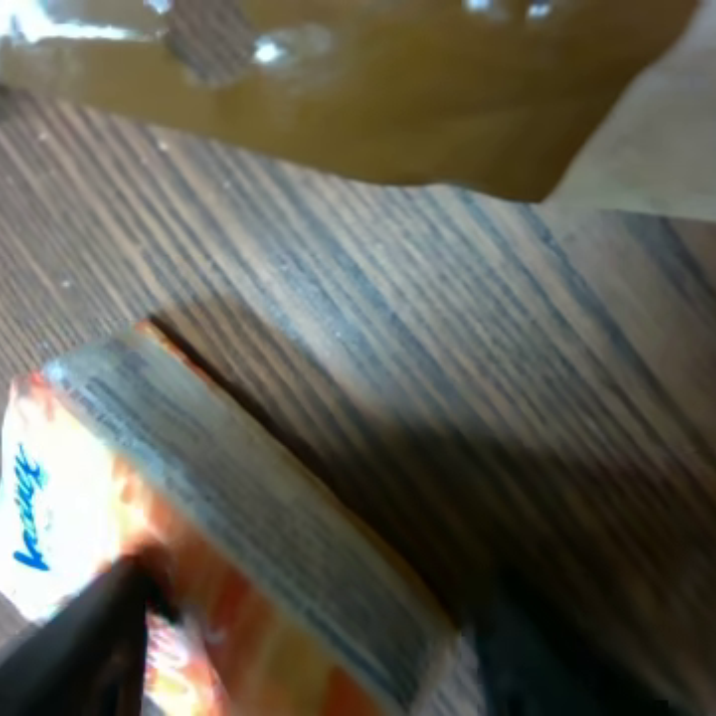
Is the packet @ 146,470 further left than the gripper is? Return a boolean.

True

